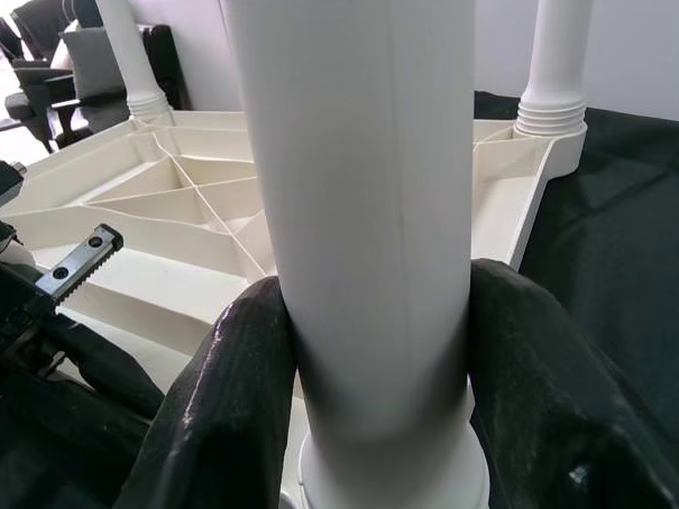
Find which of point (577, 174) and point (521, 407) lies farther from the camera. Tell me briefly.
Comparing point (577, 174) with point (521, 407), the object at greater depth is point (577, 174).
What's the depth of point (415, 98) in this frame, in meters? Tell me briefly.
Point (415, 98) has a depth from the camera of 0.06 m.
Which is closer: point (359, 256), point (71, 196)? Tell me briefly.
Comparing how far point (359, 256) and point (71, 196) are from the camera, the nearer is point (359, 256).
Point (465, 14) — depth, in meters? Tell me briefly.
Relative to the camera, point (465, 14) sits at a depth of 0.06 m.
the depth at point (247, 19), in meters? Tell me briefly.
Point (247, 19) sits 0.06 m from the camera.
